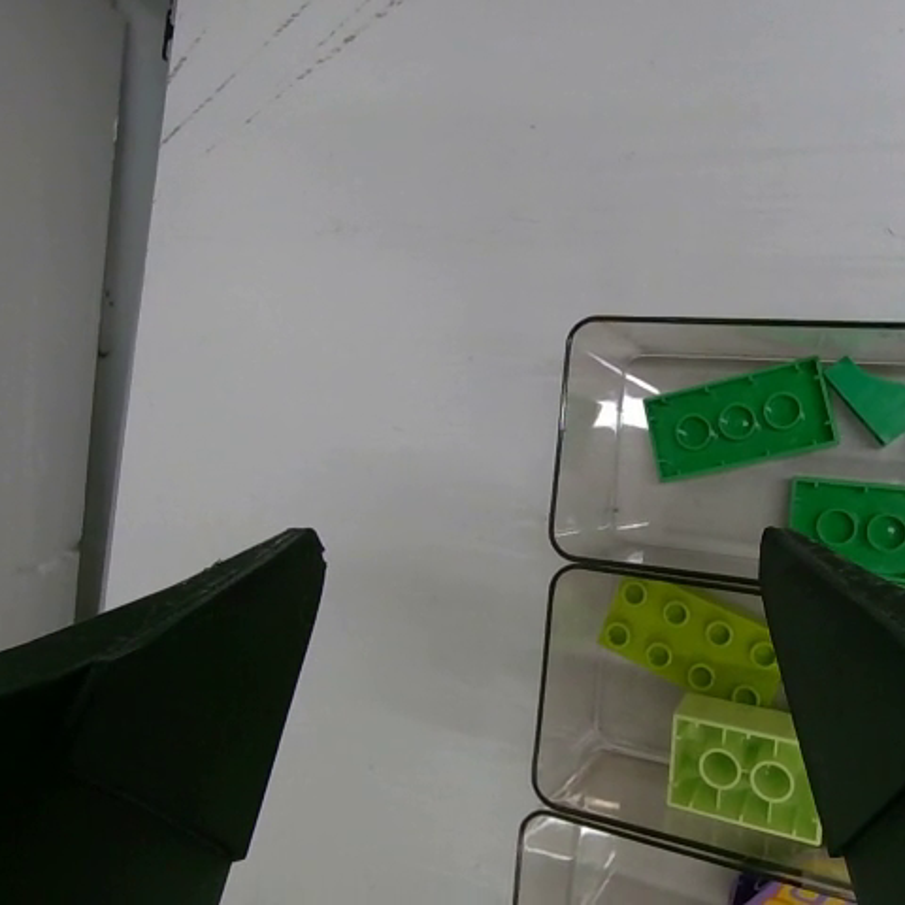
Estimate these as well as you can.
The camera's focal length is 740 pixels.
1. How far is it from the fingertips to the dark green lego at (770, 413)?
approximately 138 millimetres
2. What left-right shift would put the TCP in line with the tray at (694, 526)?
right by 55 millimetres
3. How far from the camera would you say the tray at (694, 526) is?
approximately 275 millimetres
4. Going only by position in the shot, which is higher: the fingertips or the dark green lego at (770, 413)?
the dark green lego at (770, 413)
